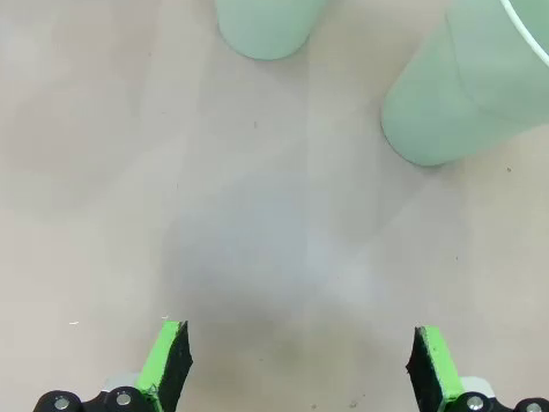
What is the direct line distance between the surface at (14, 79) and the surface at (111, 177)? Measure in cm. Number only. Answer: 11.2
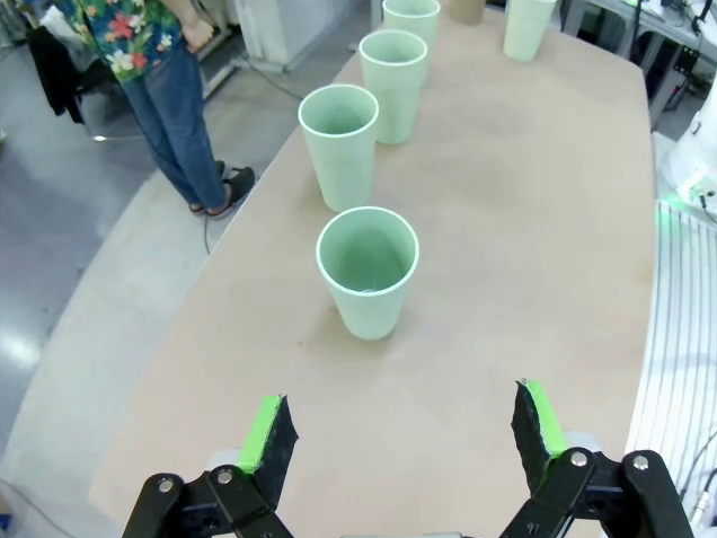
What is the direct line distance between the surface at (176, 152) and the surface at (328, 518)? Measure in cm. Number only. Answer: 129.5
